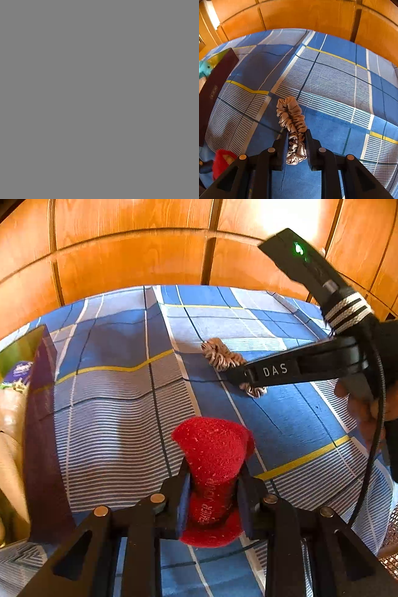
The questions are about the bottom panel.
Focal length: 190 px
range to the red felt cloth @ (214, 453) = 97mm
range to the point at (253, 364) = 116mm
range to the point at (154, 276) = 384mm
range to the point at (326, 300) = 72mm
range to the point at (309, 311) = 431mm
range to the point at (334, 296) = 68mm
